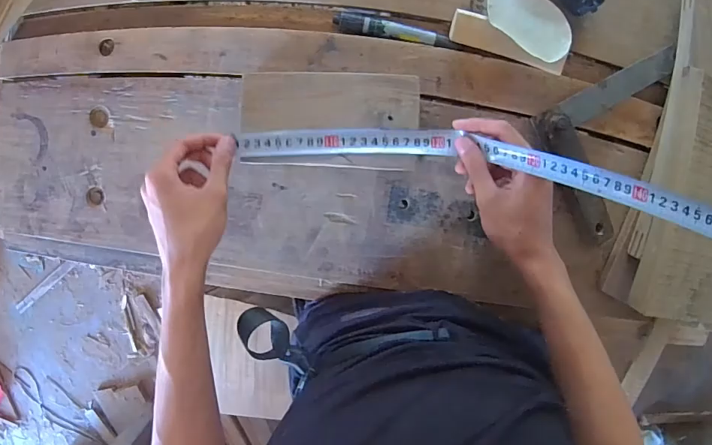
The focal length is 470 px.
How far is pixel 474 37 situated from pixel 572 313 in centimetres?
28.1

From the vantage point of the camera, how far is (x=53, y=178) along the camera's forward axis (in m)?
0.48

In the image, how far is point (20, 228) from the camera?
49.2 cm

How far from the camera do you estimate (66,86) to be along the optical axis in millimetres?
462

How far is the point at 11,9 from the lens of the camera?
1.344ft

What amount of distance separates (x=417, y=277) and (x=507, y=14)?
0.964 feet

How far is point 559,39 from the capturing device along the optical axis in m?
0.42

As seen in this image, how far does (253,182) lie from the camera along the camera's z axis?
48.2cm

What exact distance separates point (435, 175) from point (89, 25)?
44.0cm

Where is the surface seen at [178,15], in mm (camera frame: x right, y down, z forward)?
(-196, -244, 469)

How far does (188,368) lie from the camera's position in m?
0.36

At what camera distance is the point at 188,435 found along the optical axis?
355mm

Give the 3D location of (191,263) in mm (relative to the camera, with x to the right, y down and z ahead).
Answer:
(-138, 33, 372)

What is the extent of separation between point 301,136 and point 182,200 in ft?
0.41

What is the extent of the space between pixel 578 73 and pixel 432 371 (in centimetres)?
36.9

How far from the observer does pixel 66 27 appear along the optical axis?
45.2cm

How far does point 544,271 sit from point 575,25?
27.6 cm

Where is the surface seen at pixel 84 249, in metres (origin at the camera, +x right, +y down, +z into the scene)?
(-0.337, 0.029, 0.506)
